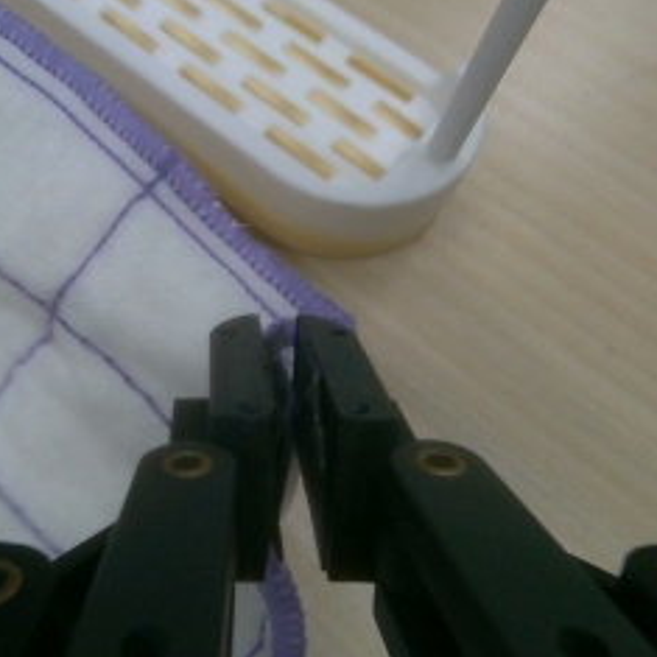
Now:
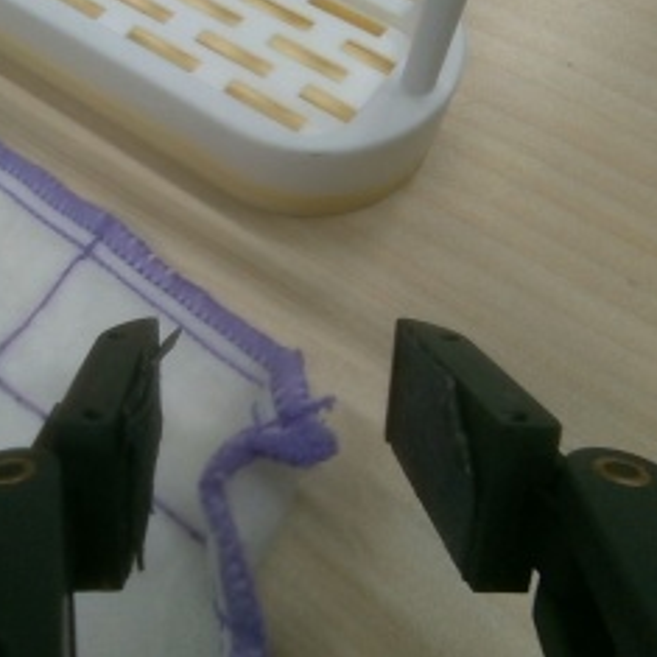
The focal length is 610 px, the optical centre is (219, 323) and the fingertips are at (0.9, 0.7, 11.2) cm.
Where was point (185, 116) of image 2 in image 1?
[227, 152]
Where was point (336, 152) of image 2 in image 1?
[363, 205]
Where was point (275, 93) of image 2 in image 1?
[310, 143]
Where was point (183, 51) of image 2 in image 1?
[229, 93]
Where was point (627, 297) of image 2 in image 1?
[604, 361]
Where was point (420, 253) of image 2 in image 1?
[426, 301]
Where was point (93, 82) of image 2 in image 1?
[143, 109]
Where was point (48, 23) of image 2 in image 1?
[108, 52]
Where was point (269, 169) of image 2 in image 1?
[299, 211]
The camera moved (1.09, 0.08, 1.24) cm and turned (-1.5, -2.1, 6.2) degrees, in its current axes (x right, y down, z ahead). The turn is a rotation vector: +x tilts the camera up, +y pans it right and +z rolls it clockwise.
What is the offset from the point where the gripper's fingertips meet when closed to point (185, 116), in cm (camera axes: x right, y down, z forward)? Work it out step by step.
Same point in image 1: (227, 152)
Lens distortion: small
Corrected for the turn = (227, 152) rotated by (1.5, 2.1, -6.2) degrees = (230, 133)
Parallax in x = 230 − 185 = 45 px
Pixels from centre = 230 − 219 = 11 px
Depth = (focal length × move right − pixels from centre × move ahead) ÷ parallax = (610 × 1.09 − 11 × 1.24) ÷ 45 = (664.9 − 13.64) ÷ 45 = 651.26 ÷ 45 = 14.5 cm
Right of the camera = (x − centre x) × depth ÷ focal length = (185 − 219) × 14.5 ÷ 610 = -0.8 cm
Down from the camera = (y − centre y) × depth ÷ focal length = (116 − 323) × 14.5 ÷ 610 = -4.9 cm
From the fingertips = (right, down, depth) − fingertips = (-0.8, -4.9, 14.5) − (0.9, 0.7, 11.2) = (-1.7, -5.6, 3.3) cm
Between the fingers? no
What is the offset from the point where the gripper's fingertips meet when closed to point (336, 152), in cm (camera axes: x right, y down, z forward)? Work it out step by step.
Same point in image 1: (363, 205)
Lens distortion: small
Corrected for the turn = (363, 205) rotated by (1.5, 2.1, -6.2) degrees = (373, 171)
Parallax in x = 373 − 336 = 37 px
Pixels from centre = 373 − 219 = 154 px
Depth = (focal length × move right − pixels from centre × move ahead) ÷ parallax = (610 × 1.09 − 154 × 1.24) ÷ 37 = (664.9 − 190.96) ÷ 37 = 473.94 ÷ 37 = 12.8 cm
Right of the camera = (x − centre x) × depth ÷ focal length = (336 − 219) × 12.8 ÷ 610 = 2.5 cm
Down from the camera = (y − centre y) × depth ÷ focal length = (152 − 323) × 12.8 ÷ 610 = -3.6 cm
From the fingertips = (right, down, depth) − fingertips = (2.5, -3.6, 12.8) − (0.9, 0.7, 11.2) = (1.6, -4.3, 1.6) cm
Between the fingers? no
